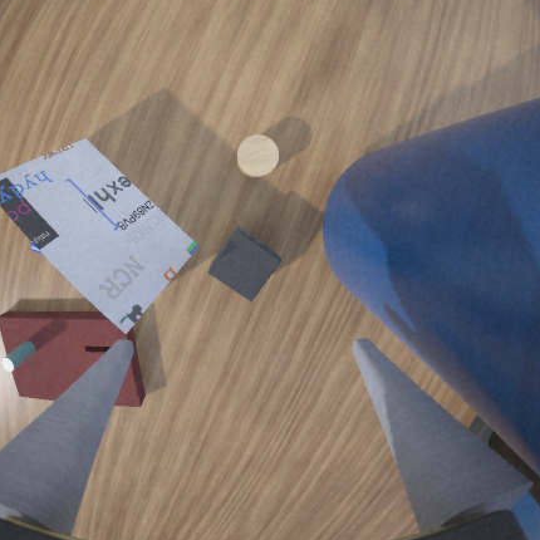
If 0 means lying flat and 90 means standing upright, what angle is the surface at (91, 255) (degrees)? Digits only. 61
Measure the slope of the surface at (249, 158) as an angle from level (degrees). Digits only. 0
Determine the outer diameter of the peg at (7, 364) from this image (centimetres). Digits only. 1.1
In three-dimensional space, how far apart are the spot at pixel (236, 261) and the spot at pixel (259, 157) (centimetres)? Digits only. 6.5
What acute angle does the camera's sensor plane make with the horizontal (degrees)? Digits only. 14
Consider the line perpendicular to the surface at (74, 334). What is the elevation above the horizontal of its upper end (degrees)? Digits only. 90
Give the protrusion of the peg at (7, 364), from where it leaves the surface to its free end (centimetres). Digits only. 3.2
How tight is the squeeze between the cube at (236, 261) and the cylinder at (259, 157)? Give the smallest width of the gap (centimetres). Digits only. 3.4
